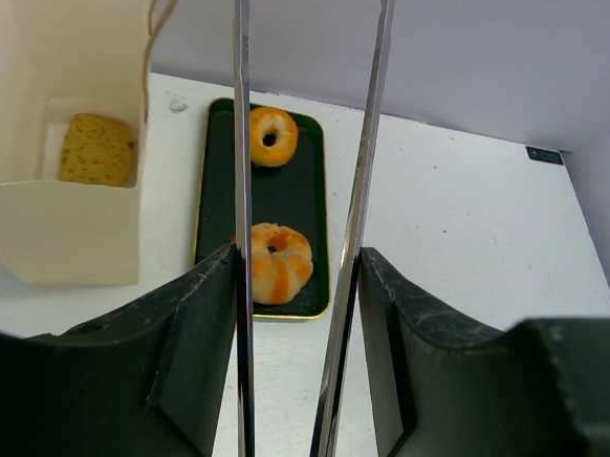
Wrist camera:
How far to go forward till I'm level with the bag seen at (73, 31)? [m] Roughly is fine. Approx. 0.30m.
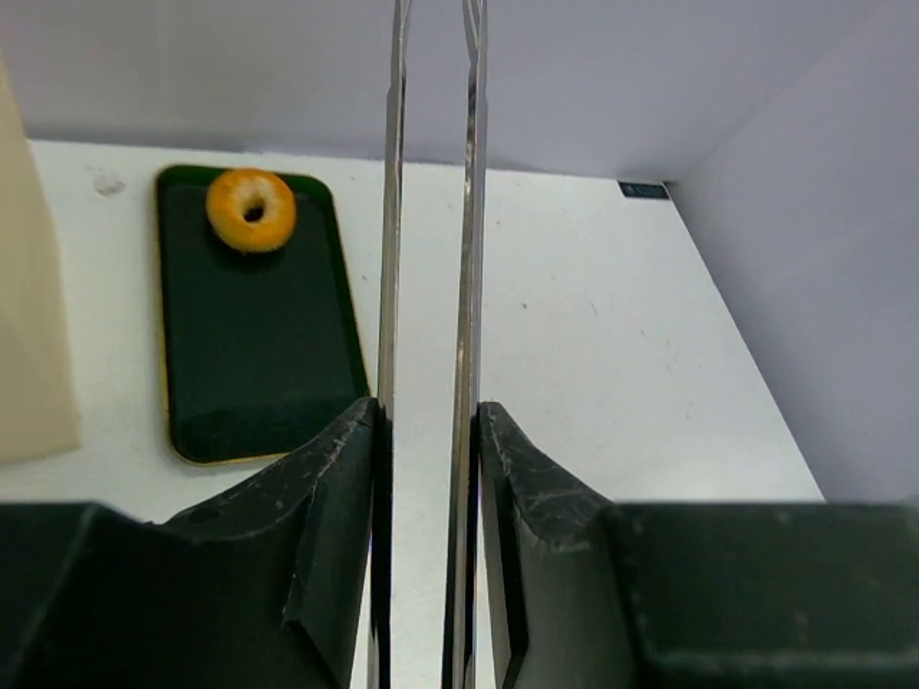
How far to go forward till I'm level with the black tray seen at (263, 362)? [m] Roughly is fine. Approx. 0.25m.
